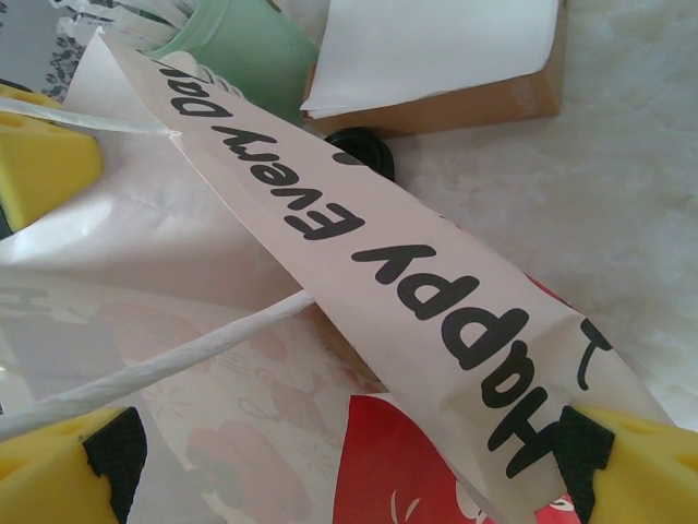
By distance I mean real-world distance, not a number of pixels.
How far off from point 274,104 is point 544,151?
0.847 feet

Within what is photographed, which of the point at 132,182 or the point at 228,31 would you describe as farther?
the point at 228,31

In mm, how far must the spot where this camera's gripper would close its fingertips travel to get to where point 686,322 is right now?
257

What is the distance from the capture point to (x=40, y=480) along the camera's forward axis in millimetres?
65

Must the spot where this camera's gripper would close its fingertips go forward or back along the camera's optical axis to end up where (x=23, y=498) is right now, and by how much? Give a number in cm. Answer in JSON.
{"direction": "back", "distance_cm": 3.2}

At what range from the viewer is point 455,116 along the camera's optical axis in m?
0.341

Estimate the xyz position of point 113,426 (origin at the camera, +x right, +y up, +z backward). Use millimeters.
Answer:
(-46, -31, -83)

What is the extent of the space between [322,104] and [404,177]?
9.6cm

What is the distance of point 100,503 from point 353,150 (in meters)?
0.342

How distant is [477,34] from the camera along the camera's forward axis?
1.042 feet

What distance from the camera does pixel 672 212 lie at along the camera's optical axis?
268 mm

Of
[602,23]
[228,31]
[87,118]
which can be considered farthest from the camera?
[228,31]

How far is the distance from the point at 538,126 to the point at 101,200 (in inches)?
11.79

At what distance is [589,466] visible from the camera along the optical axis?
8.3cm

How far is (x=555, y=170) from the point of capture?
1.024 feet

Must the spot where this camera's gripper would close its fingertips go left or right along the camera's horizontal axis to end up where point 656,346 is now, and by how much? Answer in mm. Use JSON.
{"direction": "right", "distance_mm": 187}

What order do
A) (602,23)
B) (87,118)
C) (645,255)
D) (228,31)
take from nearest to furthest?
(87,118)
(645,255)
(602,23)
(228,31)

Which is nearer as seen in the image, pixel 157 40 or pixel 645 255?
pixel 645 255

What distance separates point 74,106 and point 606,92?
1.074ft

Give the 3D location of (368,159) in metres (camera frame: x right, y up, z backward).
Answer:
(0.016, 0.093, -0.375)

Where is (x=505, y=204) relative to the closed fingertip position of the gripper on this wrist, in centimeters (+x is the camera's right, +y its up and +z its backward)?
(11.9, 8.3, -23.4)

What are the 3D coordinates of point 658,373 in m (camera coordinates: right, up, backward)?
(0.186, -0.065, -0.256)

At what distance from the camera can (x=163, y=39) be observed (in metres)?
0.340

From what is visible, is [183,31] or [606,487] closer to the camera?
[606,487]

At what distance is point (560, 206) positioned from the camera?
1.001 feet

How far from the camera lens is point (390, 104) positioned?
34.3 cm

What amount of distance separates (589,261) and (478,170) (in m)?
0.110
